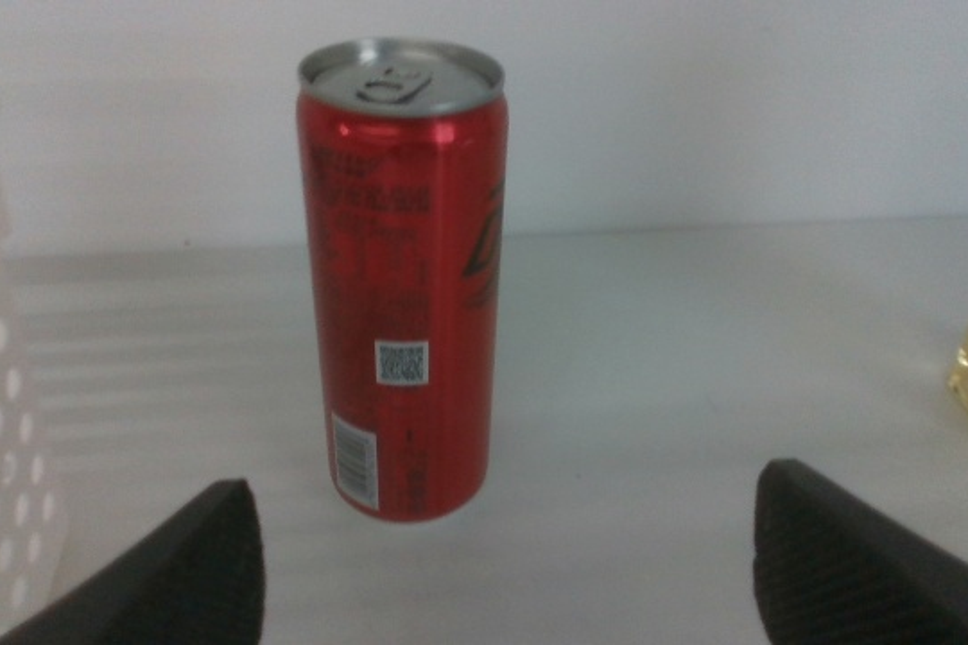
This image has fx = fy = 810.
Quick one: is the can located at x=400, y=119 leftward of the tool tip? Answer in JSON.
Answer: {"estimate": true}
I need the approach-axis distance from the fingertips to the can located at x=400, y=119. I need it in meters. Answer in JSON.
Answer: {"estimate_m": 0.087}
